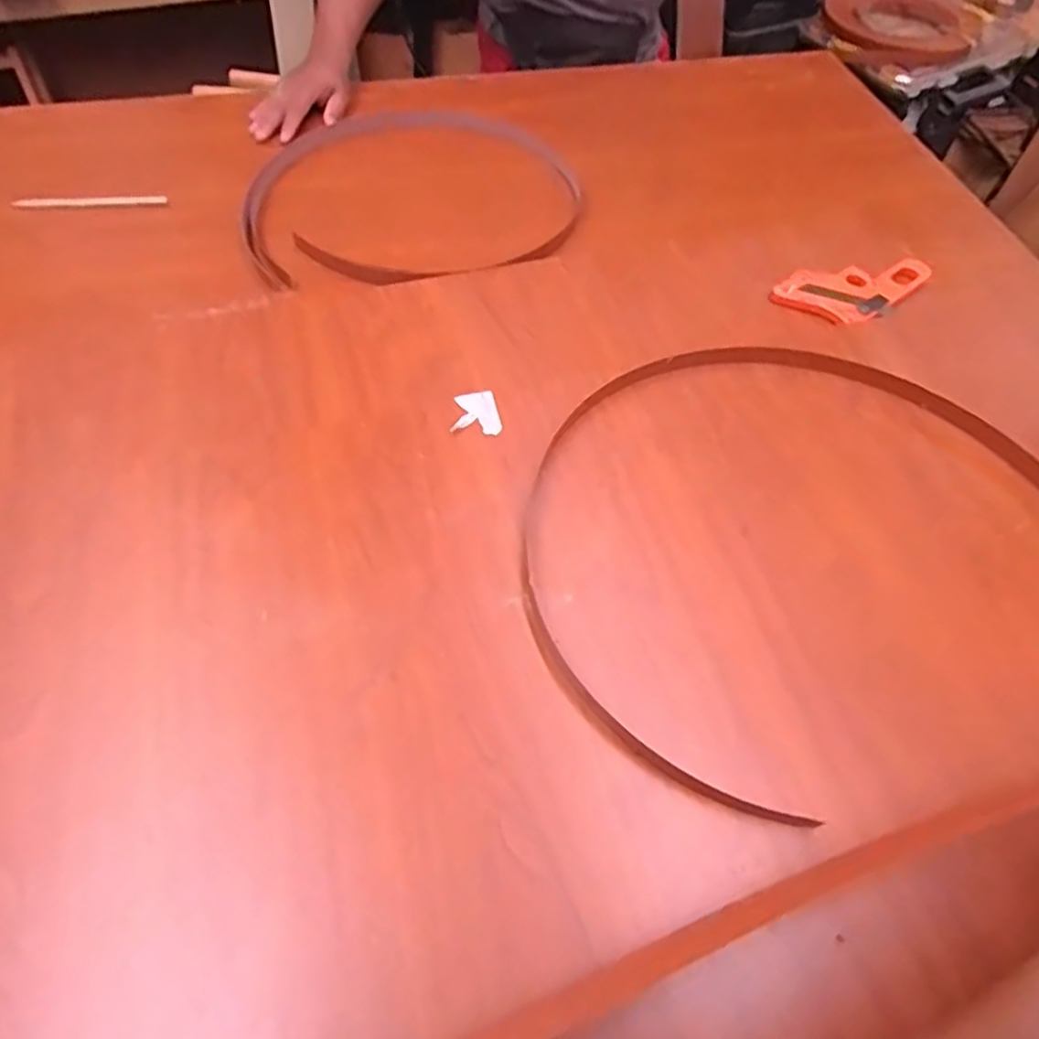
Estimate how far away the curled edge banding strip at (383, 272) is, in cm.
86.1
